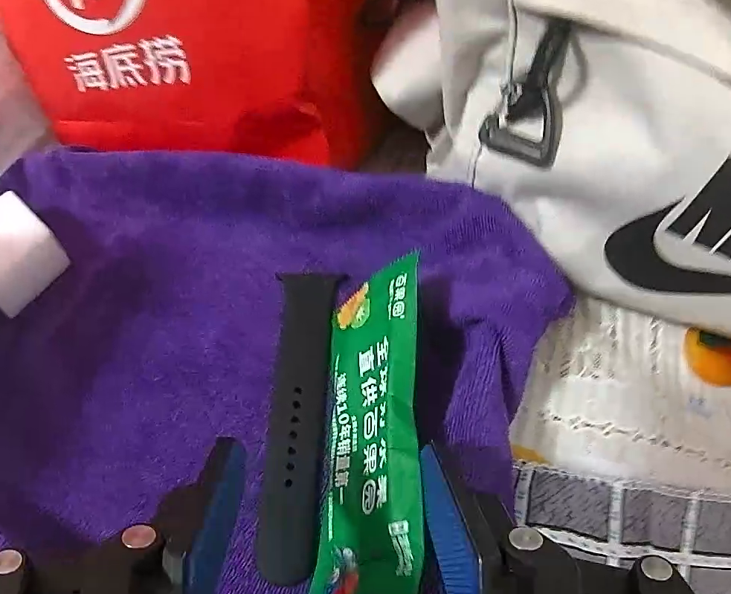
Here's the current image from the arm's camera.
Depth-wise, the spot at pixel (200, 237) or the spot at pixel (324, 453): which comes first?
the spot at pixel (324, 453)
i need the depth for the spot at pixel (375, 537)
4.8 in
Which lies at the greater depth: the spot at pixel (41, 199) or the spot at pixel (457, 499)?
the spot at pixel (41, 199)
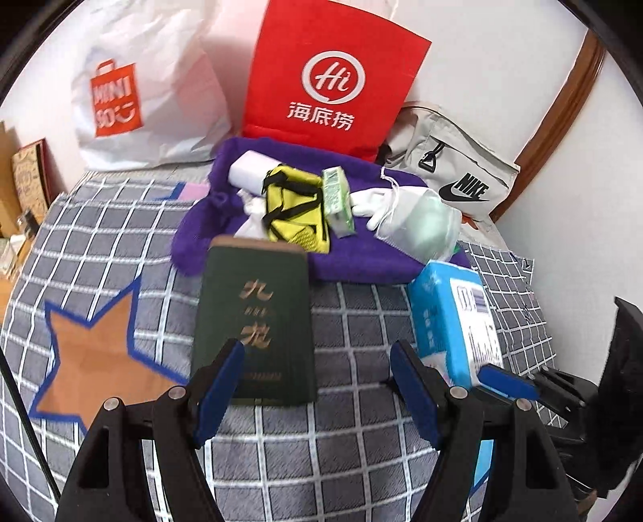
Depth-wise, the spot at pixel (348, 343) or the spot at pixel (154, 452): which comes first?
the spot at pixel (154, 452)
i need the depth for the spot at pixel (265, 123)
12.2 in
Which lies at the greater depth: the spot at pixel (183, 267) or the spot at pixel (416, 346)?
the spot at pixel (416, 346)
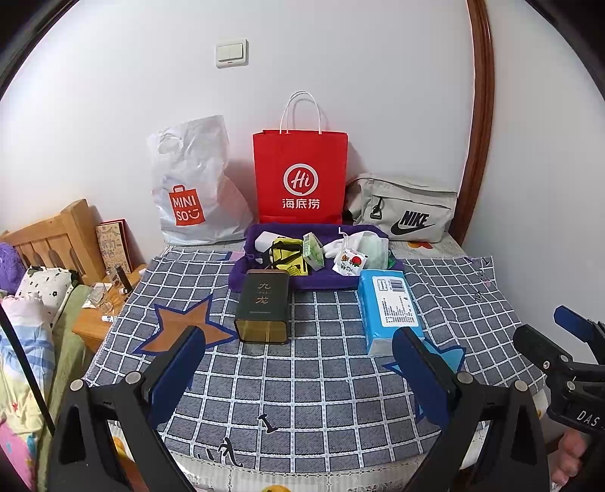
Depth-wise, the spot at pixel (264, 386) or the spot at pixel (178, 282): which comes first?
the spot at pixel (264, 386)
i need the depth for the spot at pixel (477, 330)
14.3 in
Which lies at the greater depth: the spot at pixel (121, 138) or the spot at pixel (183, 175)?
the spot at pixel (121, 138)
